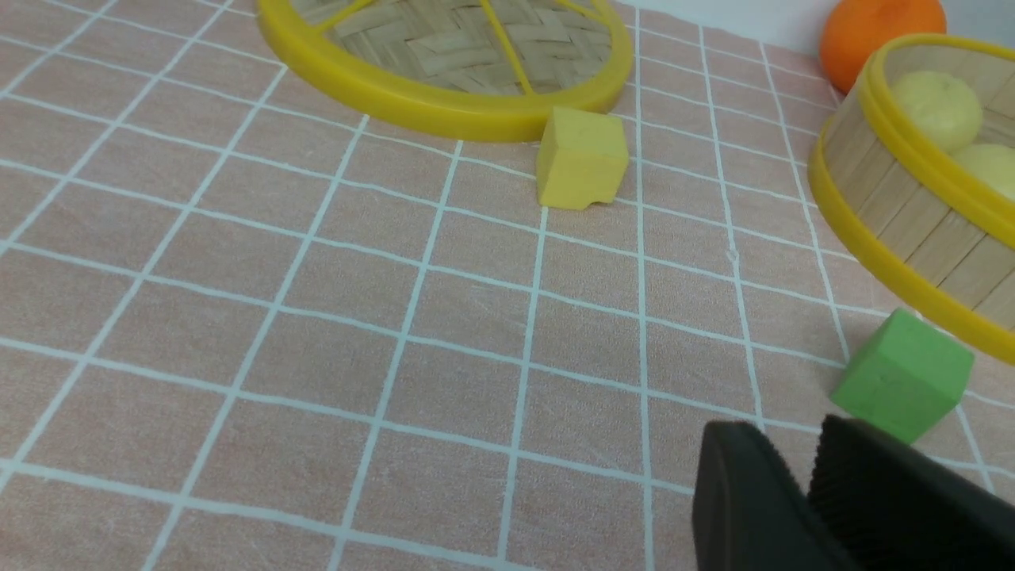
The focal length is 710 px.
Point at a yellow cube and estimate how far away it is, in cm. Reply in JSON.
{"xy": [583, 159], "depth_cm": 32.6}
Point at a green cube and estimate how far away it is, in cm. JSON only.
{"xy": [904, 381], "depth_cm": 27.9}
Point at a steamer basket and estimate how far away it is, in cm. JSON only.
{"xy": [917, 219], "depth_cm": 34.4}
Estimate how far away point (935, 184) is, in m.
0.332
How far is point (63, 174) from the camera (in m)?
0.282
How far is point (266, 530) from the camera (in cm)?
20.7
